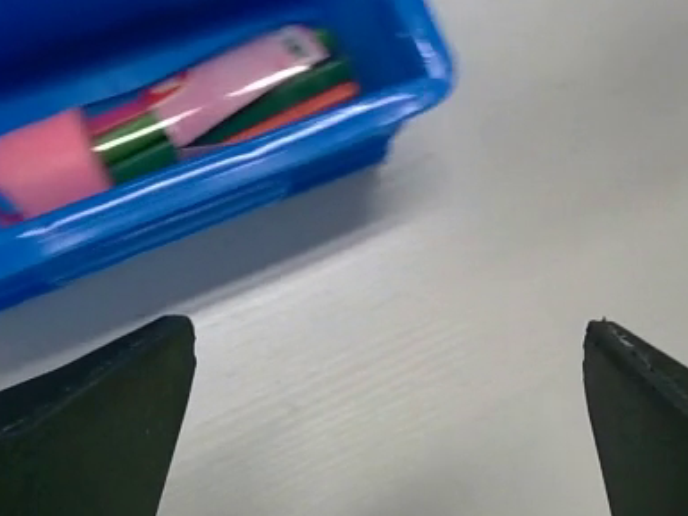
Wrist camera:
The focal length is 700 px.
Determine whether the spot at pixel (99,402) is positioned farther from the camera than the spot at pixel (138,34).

No.

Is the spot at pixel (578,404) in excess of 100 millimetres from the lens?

Yes.

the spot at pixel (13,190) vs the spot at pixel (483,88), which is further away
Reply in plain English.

The spot at pixel (483,88) sits farther back.

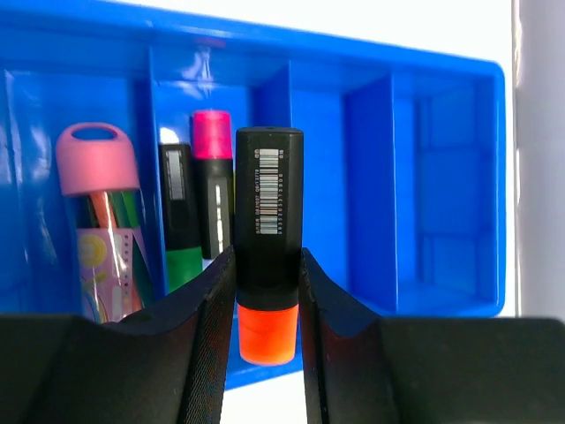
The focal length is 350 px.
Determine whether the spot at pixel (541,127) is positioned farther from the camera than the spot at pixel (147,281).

Yes.

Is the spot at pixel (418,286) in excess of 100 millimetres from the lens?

Yes.

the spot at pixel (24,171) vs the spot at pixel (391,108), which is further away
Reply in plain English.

The spot at pixel (391,108) sits farther back.

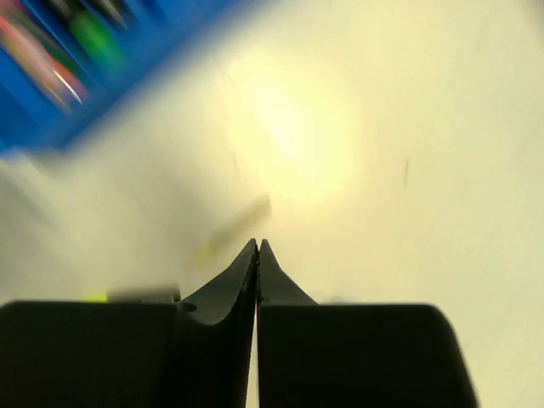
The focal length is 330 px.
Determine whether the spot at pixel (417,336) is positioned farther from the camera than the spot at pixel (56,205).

No.

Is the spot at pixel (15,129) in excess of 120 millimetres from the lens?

Yes.

